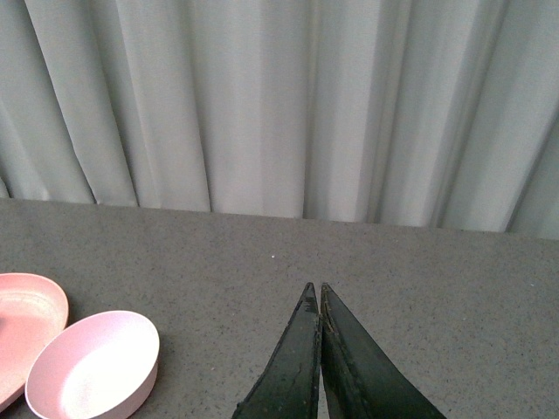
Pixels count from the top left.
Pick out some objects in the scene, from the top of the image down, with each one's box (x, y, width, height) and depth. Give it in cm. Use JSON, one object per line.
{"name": "pink plate", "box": [0, 273, 68, 139], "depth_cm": 44.5}
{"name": "pink plate", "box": [25, 311, 134, 108], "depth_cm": 37.5}

